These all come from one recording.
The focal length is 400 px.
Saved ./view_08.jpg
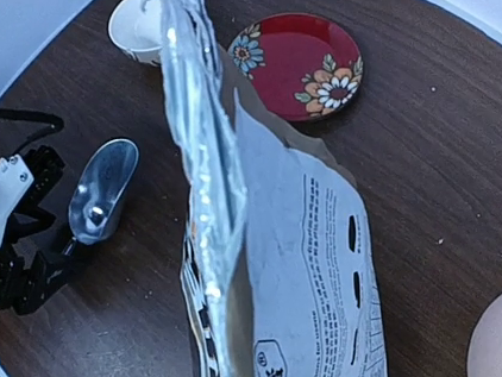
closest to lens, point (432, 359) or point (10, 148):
point (432, 359)
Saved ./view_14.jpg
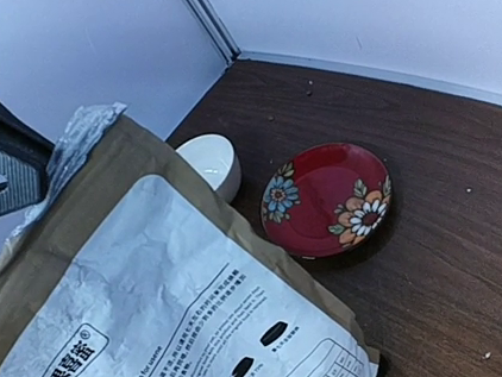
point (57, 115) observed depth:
0.603 m
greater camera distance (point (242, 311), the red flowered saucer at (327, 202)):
the red flowered saucer at (327, 202)
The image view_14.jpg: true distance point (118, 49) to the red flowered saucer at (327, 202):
0.443 m
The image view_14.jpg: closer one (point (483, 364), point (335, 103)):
point (483, 364)
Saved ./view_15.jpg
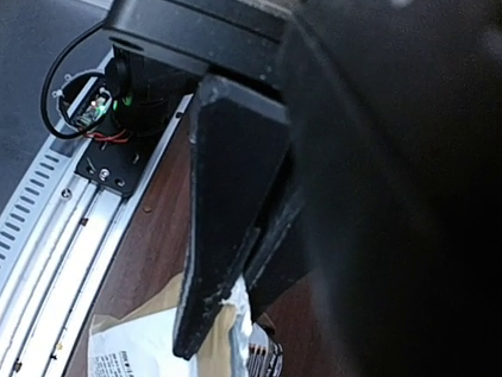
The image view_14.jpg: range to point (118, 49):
0.642 m
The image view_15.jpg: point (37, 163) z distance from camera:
0.401 m
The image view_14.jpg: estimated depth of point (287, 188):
0.502 m
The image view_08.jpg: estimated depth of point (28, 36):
0.550 m
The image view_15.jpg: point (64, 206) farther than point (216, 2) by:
0.320 m
